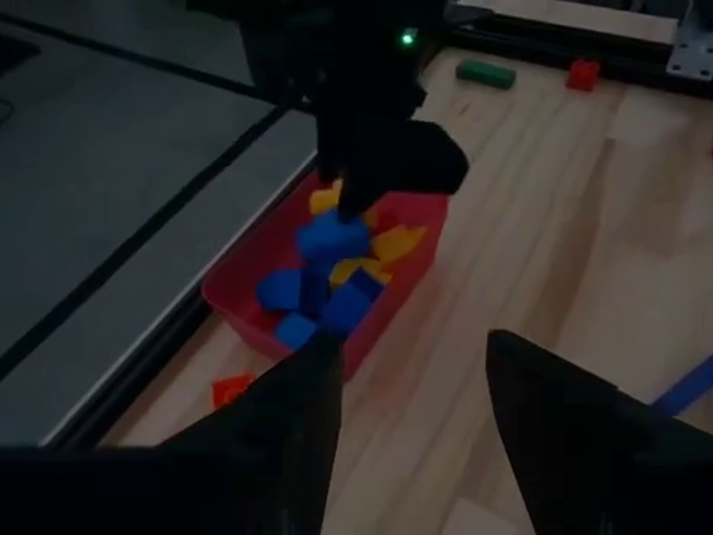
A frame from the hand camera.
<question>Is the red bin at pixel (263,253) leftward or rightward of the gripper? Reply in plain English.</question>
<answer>Relative to my fingers, the red bin at pixel (263,253) is on my left.</answer>
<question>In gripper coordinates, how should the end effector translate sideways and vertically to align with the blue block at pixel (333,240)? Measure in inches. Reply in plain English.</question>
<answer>Aligning the claw with the blue block at pixel (333,240) in the gripper frame takes 1.8 inches to the left and 2.1 inches down.</answer>
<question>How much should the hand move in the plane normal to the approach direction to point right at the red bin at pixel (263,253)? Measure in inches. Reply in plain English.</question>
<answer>In gripper coordinates, pointing the fingers straight at the red bin at pixel (263,253) calls for a shift of 4.2 inches to the left and 2.7 inches down.</answer>
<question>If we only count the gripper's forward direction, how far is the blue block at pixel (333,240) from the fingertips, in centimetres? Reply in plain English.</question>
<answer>Only counting the approach direction, the blue block at pixel (333,240) is forward of the fingertip plane by 27.5 centimetres.</answer>
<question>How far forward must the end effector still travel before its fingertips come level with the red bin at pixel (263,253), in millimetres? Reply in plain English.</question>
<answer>Depth-wise, along the approach, the red bin at pixel (263,253) lies in front of the fingers by 290 millimetres.</answer>
